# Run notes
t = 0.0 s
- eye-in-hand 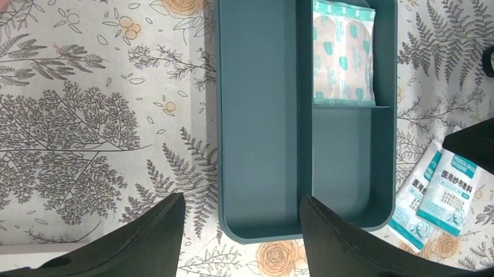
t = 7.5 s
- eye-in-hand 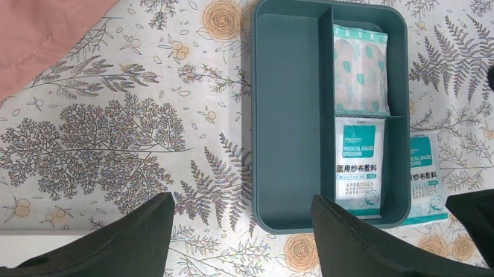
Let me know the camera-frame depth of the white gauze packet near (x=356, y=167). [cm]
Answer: 32
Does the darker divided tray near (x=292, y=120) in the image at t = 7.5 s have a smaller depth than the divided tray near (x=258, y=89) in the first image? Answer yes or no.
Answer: no
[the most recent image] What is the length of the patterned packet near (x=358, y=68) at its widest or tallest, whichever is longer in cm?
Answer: 9
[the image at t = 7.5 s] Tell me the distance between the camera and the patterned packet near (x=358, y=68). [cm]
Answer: 32
